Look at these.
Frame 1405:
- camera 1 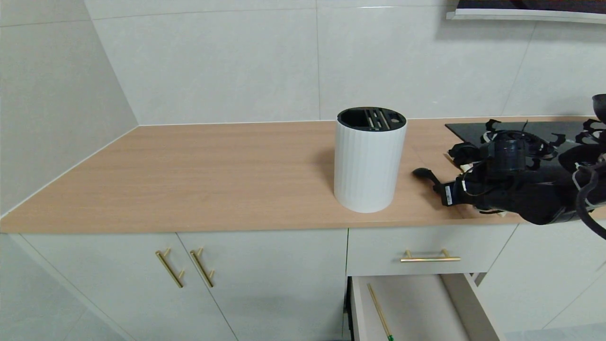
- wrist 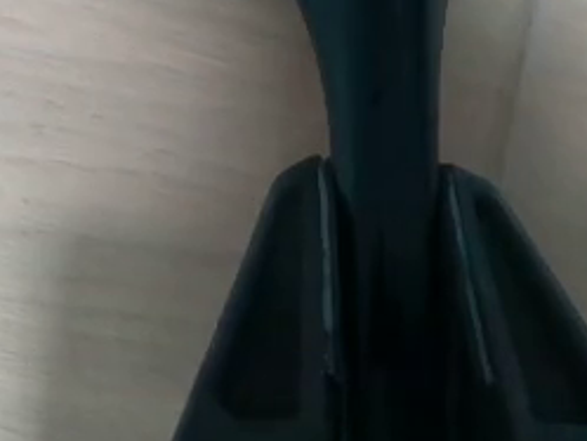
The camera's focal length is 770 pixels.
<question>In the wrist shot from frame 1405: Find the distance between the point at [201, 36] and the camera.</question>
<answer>It's roughly 14.7 centimeters from the lens.</answer>
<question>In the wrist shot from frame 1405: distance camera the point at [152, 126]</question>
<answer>It's 14.4 centimeters away.</answer>
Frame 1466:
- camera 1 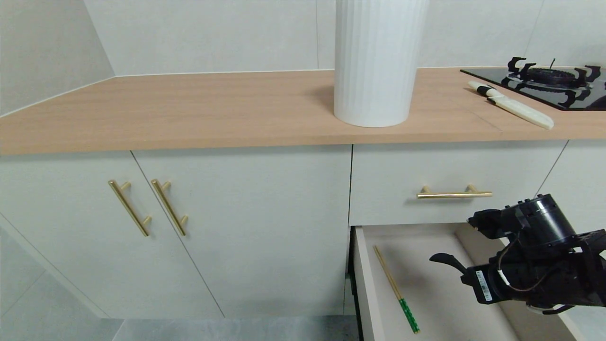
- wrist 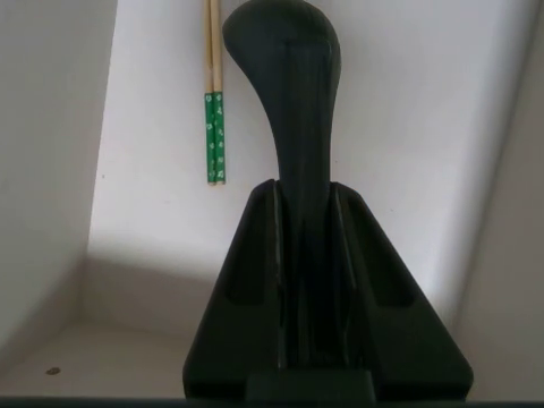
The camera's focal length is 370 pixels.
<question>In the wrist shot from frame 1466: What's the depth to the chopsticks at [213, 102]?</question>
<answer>That's 30.3 centimeters.</answer>
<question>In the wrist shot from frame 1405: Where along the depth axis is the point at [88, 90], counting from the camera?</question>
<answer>About 14.5 centimeters from the camera.</answer>
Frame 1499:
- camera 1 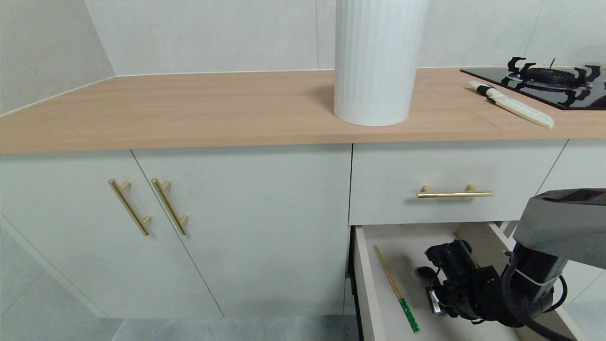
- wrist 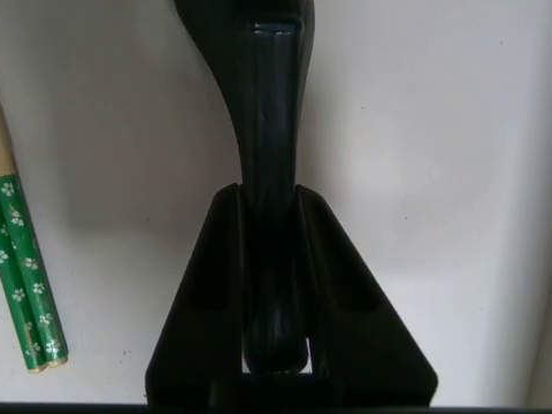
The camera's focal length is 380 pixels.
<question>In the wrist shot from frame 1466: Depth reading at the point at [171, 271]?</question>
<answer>Maybe 32.1 centimeters.</answer>
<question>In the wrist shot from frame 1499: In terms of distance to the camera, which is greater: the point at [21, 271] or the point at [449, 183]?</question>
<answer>The point at [449, 183], I'd say.</answer>
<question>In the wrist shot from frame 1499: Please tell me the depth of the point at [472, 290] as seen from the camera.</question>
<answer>The point at [472, 290] sits about 18.6 centimeters away.</answer>
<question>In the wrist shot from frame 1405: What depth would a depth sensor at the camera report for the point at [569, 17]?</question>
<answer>14.6 centimeters or so.</answer>
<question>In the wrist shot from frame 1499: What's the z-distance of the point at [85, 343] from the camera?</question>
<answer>The point at [85, 343] sits about 15.1 centimeters away.</answer>
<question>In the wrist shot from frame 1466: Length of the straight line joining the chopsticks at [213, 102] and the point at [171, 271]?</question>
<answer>approx 14.7 centimeters</answer>
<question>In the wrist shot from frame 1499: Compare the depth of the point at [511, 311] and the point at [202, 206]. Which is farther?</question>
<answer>I think the point at [511, 311].</answer>
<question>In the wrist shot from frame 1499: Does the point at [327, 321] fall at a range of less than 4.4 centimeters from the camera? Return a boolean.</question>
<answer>false</answer>
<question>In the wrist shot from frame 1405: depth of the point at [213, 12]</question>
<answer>Roughly 14.7 centimeters from the viewpoint.</answer>
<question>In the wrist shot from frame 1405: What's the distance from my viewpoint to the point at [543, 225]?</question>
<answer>About 13.9 centimeters from the camera.</answer>
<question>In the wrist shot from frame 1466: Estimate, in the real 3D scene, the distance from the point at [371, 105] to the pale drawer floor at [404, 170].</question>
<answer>Somewhere around 6.0 centimeters.</answer>
